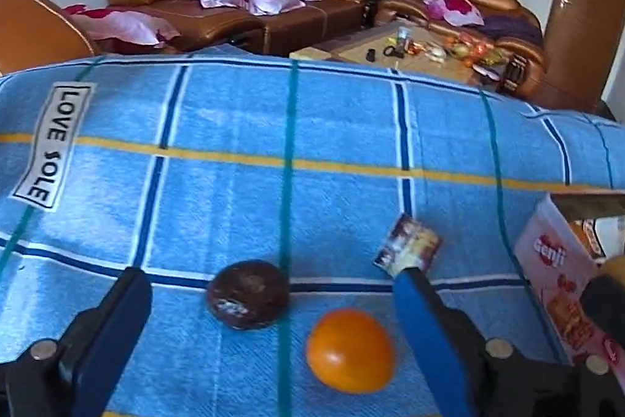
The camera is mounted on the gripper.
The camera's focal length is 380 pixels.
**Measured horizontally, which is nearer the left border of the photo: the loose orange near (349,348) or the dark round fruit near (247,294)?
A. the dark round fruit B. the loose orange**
A

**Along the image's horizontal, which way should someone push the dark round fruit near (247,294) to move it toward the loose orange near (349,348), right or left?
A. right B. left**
A

